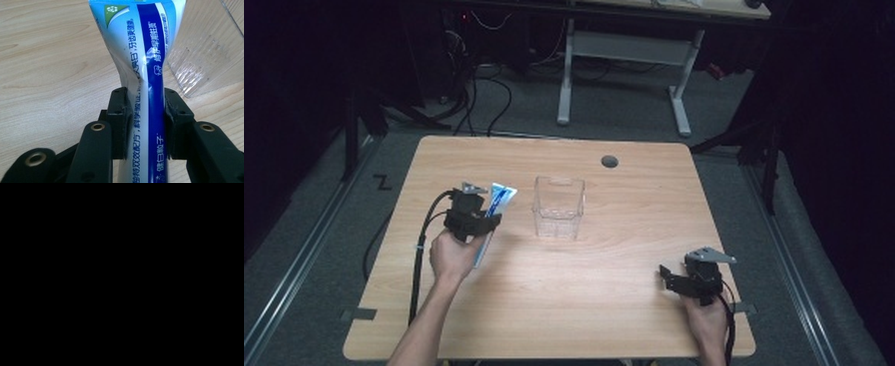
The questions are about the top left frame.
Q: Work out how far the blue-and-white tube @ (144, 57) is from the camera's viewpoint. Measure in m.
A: Somewhere near 0.081 metres.
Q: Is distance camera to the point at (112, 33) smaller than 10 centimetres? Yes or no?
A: Yes.
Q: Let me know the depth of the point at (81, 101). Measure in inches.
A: It's about 7.6 inches away.
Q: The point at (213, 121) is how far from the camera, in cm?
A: Depth: 19.6 centimetres.
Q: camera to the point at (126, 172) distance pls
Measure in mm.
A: About 78 millimetres.
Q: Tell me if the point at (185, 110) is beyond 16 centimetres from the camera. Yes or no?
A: No.
